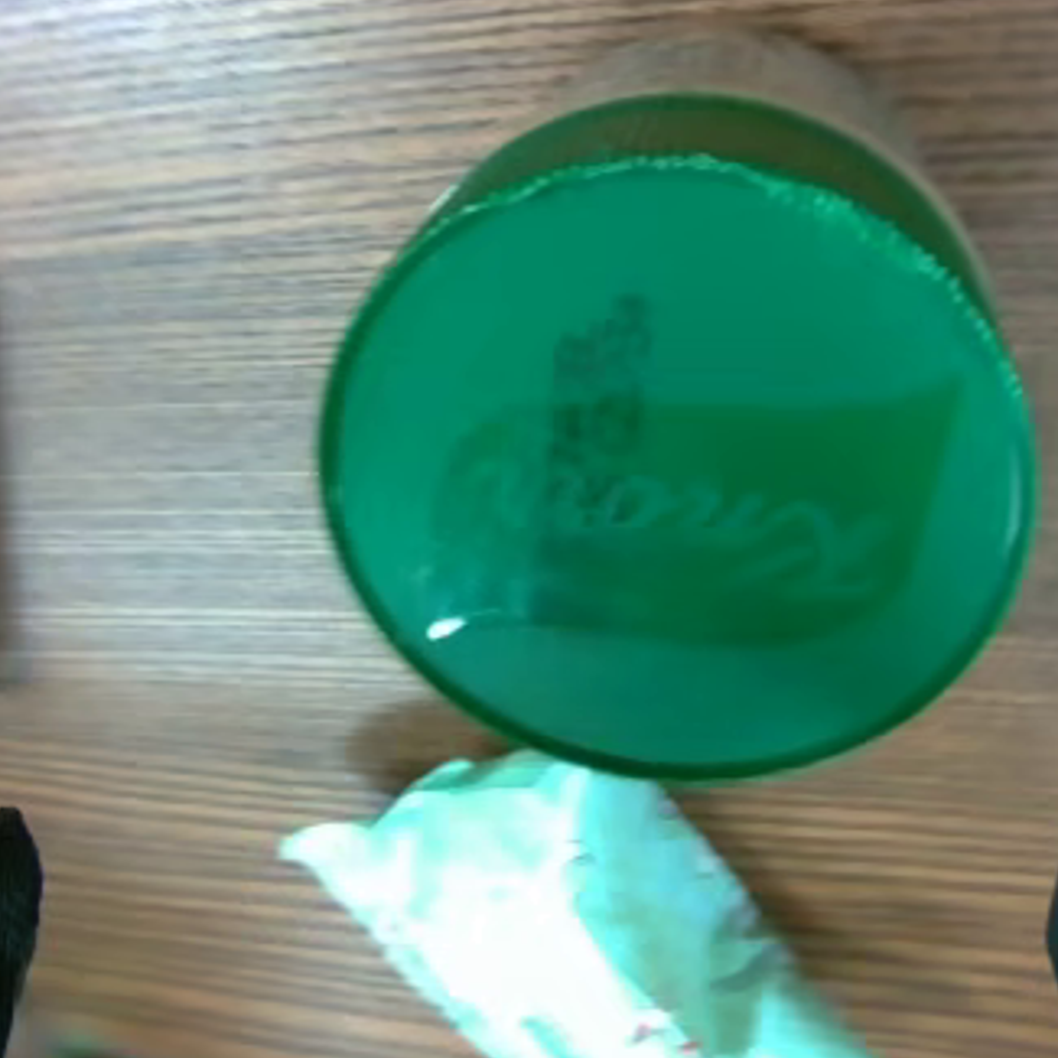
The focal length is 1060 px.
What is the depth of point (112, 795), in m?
0.259
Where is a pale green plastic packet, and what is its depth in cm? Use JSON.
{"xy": [558, 909], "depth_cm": 19.6}
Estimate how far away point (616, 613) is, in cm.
10.2
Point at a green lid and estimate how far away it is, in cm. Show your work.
Location: (678, 467)
Edge pixels: (350, 569), (992, 324)
Span in pixels = √((992 - 350)² + (569 - 324)²) = 687 px
Physical span ≈ 6.2 cm
Distance = focal length × physical span / span in pixels = 1060 × 6.2 / 687 = 9.6 cm
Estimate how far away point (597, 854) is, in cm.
20.0
